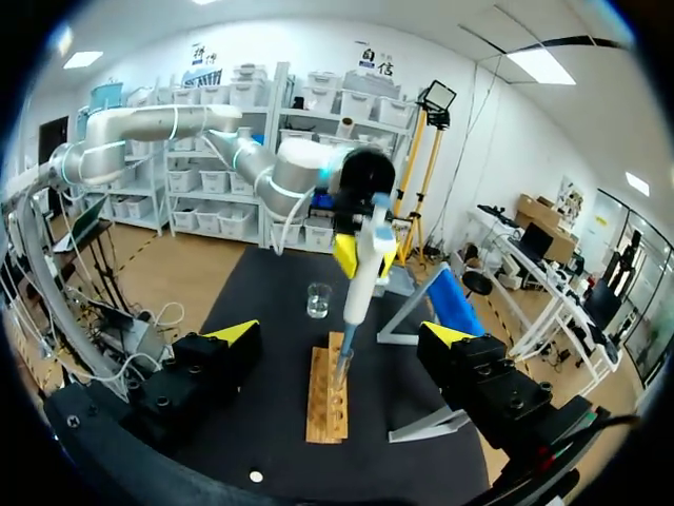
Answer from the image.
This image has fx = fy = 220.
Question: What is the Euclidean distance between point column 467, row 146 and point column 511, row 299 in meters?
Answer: about 1.84m

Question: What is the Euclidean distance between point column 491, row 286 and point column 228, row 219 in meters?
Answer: about 2.52m

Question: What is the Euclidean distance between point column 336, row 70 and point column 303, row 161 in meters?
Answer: about 2.17m

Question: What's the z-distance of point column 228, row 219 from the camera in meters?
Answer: about 1.91m

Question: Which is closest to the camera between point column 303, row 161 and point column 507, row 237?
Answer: point column 303, row 161

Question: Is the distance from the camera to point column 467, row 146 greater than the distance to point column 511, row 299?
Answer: yes

